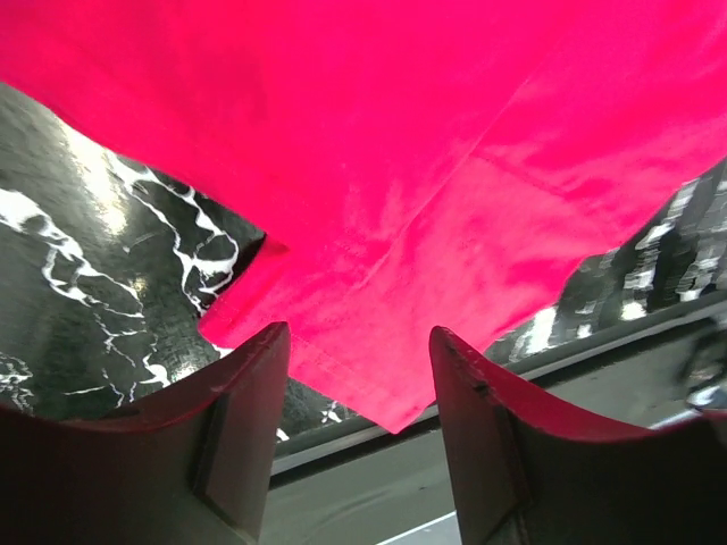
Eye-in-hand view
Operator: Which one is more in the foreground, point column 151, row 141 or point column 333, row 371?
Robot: point column 151, row 141
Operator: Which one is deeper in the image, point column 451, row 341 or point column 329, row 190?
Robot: point column 329, row 190
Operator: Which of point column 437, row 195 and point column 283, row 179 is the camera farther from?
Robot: point column 437, row 195
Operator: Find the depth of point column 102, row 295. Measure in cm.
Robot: 18.6 cm
